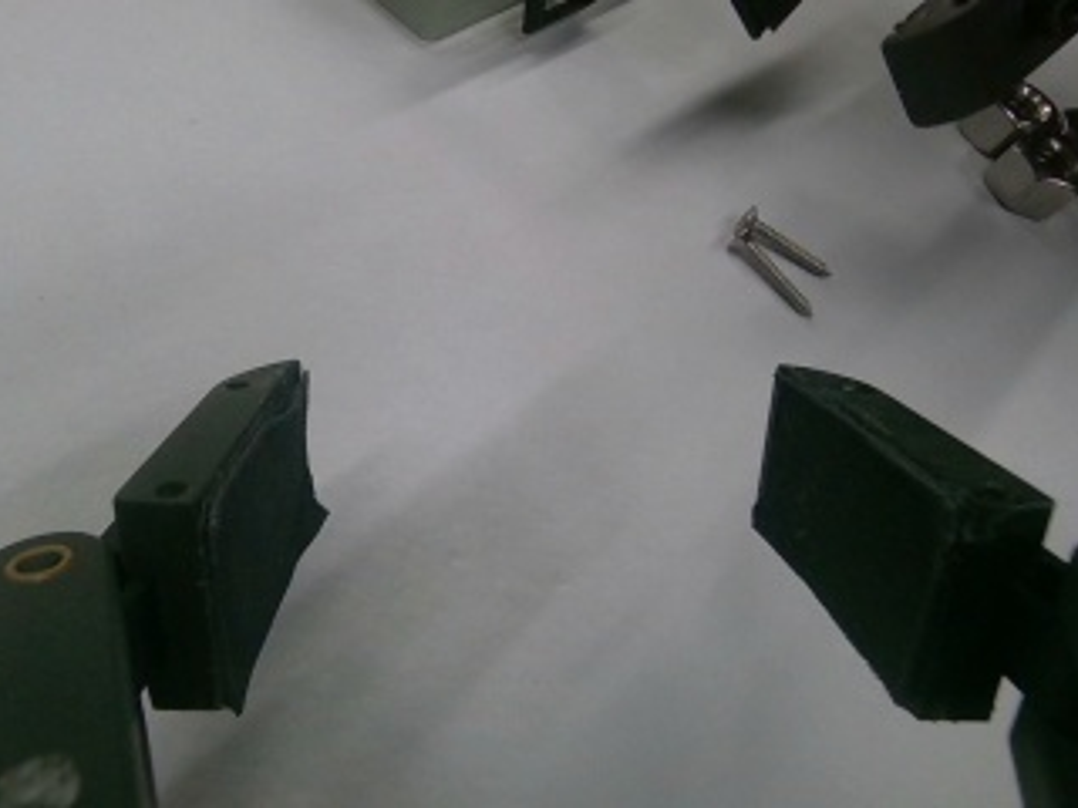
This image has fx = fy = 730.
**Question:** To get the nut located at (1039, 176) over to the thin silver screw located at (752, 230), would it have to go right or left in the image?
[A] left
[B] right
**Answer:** [A] left

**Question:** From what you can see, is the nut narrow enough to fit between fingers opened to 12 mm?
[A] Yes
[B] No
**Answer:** [B] No

